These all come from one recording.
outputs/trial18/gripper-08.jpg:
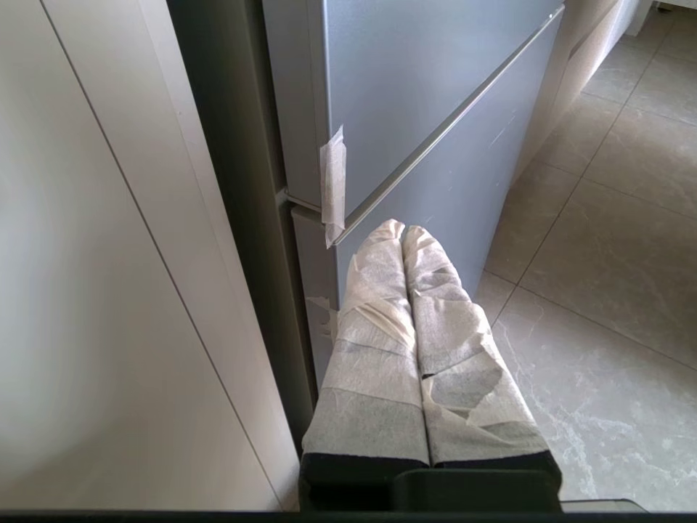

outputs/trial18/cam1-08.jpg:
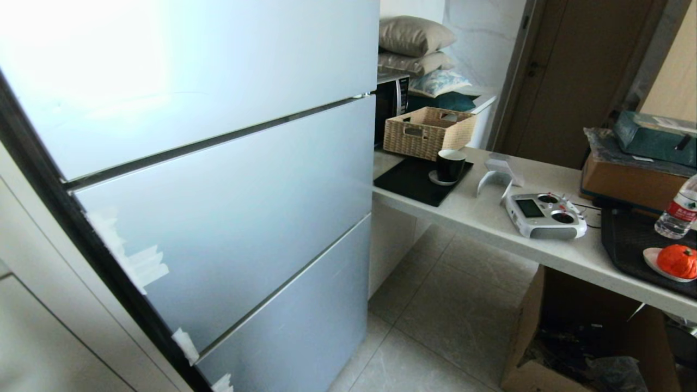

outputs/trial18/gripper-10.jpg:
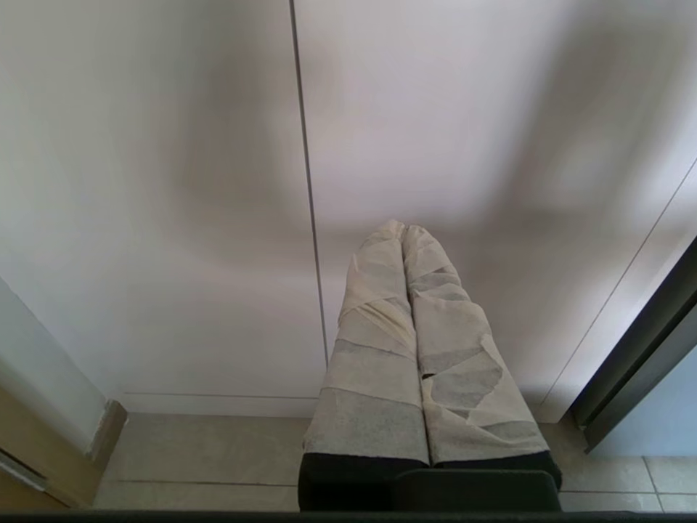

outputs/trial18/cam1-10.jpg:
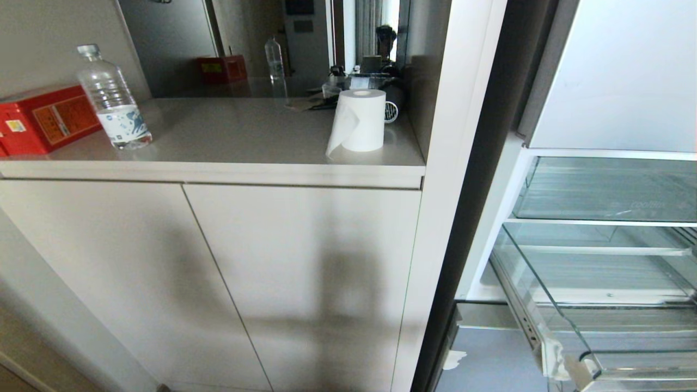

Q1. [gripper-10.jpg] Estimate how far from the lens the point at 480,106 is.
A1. 0.50 m

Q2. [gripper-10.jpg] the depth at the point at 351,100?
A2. 0.49 m

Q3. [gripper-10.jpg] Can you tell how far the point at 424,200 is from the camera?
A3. 0.59 m

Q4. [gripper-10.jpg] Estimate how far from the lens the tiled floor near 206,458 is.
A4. 1.07 m

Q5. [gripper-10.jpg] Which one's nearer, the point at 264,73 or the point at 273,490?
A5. the point at 264,73

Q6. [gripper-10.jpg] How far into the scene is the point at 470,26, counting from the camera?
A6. 0.43 m

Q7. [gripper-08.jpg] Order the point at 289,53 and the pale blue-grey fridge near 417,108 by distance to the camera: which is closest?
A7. the point at 289,53

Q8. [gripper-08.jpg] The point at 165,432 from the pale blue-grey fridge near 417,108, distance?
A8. 0.35 m

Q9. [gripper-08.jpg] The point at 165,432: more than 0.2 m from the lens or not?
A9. yes

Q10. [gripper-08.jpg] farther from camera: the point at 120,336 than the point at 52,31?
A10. yes

